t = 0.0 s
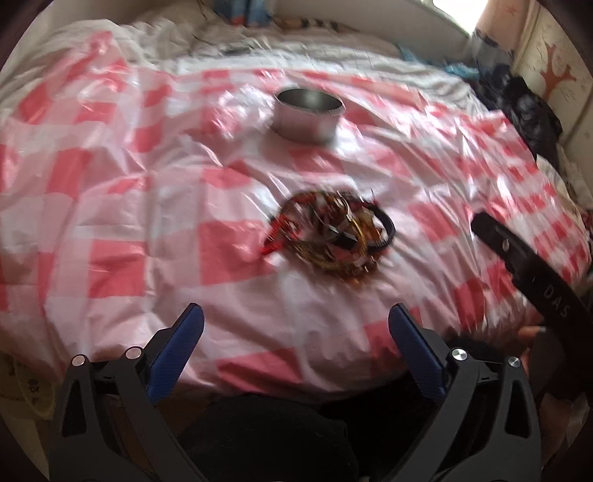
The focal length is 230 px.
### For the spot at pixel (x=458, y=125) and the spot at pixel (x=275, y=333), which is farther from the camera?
the spot at pixel (x=458, y=125)

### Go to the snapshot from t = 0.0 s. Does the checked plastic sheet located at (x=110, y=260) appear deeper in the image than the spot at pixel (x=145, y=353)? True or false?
true

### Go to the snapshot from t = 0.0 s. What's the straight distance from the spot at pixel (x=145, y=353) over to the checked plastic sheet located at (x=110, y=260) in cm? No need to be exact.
approximately 13 cm

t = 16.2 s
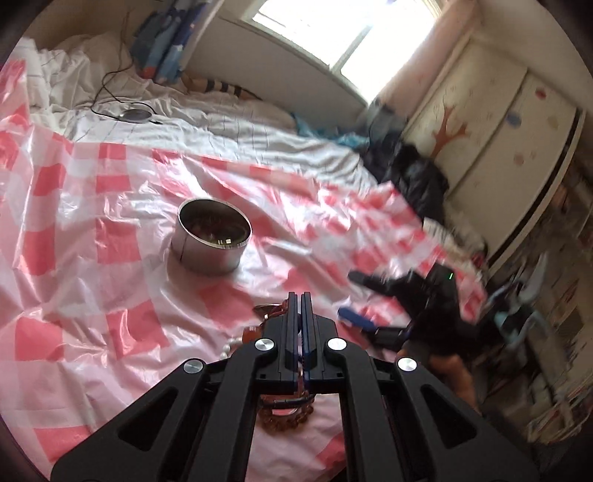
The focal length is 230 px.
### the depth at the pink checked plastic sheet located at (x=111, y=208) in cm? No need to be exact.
approximately 22 cm

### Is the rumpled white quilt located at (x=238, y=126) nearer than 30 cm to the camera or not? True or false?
false

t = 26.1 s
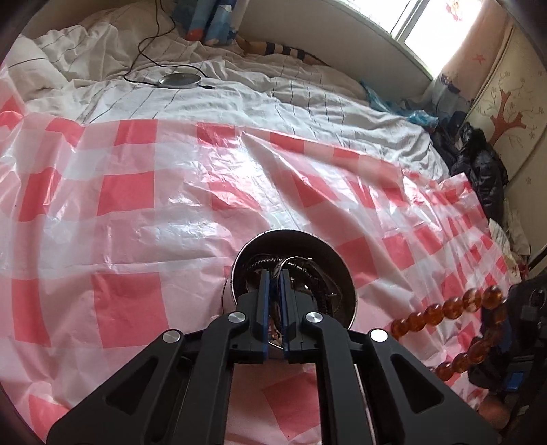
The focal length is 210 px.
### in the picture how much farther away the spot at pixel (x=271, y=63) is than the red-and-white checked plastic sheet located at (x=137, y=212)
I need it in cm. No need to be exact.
approximately 45 cm

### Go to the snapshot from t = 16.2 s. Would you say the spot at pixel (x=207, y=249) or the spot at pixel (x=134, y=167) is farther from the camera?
the spot at pixel (x=134, y=167)

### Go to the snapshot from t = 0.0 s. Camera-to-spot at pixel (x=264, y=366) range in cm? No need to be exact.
approximately 14 cm

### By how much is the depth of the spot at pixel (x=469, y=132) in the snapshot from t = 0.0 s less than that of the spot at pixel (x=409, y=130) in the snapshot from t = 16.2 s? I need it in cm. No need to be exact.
124 cm

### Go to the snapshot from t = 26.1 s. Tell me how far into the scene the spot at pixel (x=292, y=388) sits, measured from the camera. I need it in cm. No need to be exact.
approximately 13 cm

